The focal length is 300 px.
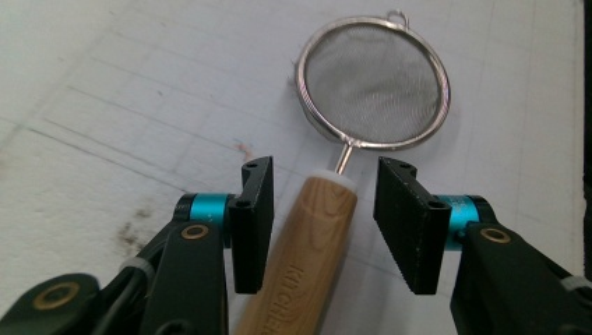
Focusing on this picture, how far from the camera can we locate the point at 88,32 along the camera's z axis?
0.165 m

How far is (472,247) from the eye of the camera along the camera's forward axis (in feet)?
0.208

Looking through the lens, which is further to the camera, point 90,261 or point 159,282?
point 90,261

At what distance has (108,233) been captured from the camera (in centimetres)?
12.2

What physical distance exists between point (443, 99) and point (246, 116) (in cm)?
9.1

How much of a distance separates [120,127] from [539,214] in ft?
0.630

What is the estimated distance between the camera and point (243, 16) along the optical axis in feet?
0.567

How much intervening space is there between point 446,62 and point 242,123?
0.375ft

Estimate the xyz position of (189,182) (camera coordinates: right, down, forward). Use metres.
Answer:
(-0.046, 0.006, 0.131)

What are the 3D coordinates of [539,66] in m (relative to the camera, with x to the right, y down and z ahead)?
(0.133, -0.055, 0.164)

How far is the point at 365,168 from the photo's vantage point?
0.136 metres

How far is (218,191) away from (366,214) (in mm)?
64

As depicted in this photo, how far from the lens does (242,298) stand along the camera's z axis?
110 mm

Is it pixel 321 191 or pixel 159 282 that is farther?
pixel 321 191

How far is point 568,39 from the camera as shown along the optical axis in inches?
6.80

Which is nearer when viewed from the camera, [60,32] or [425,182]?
[425,182]

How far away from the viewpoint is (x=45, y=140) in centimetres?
13.8

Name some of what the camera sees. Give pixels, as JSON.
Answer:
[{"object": "mesh bowl", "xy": [374, 85]}]
